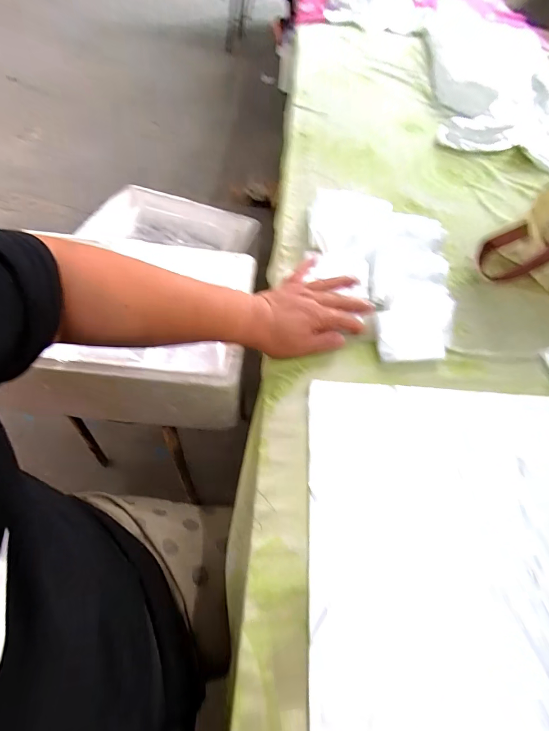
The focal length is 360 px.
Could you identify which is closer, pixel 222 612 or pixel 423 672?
pixel 423 672

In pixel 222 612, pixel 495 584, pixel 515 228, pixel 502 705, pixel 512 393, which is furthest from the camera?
pixel 515 228

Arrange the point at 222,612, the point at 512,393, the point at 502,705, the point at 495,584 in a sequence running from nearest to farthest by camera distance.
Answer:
the point at 502,705 → the point at 495,584 → the point at 222,612 → the point at 512,393

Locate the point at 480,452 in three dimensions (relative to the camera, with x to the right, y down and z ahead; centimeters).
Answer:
(22.6, 9.6, 39.4)

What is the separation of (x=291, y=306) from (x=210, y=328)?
0.102 m

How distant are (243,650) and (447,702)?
0.165 metres

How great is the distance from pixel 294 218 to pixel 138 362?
357mm

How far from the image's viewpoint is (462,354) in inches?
18.47

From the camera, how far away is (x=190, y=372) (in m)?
0.485

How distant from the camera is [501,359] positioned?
0.467 m

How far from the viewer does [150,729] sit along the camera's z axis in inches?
10.84

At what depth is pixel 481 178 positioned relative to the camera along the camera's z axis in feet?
2.428

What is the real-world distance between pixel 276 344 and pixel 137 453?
779mm

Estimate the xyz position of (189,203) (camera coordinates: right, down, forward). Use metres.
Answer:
(-0.310, -0.589, 1.307)

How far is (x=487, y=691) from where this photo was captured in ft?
0.938

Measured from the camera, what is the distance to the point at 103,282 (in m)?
0.348

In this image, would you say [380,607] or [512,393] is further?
[512,393]

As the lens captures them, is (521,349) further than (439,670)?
Yes

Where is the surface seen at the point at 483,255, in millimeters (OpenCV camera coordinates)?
(314, -165, 539)

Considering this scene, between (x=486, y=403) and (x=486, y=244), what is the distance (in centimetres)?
25.5

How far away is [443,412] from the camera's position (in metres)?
0.416

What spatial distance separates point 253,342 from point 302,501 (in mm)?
179

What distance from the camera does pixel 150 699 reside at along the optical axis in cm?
28.9
